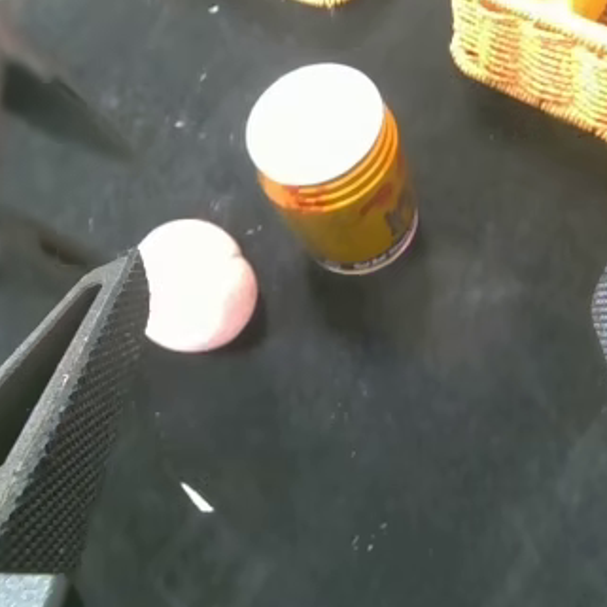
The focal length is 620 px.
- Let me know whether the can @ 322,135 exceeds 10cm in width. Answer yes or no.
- No
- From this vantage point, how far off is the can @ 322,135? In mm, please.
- Approximately 255mm.
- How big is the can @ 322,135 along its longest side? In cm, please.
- About 10.5cm.
